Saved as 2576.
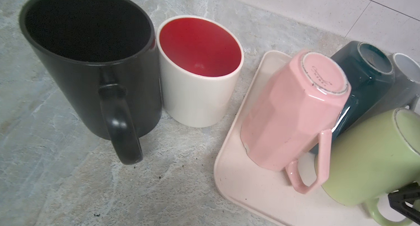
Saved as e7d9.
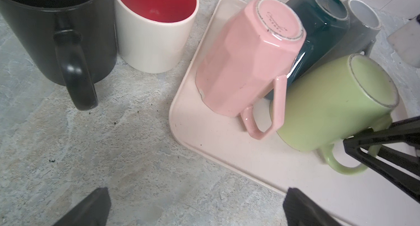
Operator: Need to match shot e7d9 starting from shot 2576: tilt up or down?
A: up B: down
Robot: B: down
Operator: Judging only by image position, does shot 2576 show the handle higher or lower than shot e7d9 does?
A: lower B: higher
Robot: A: lower
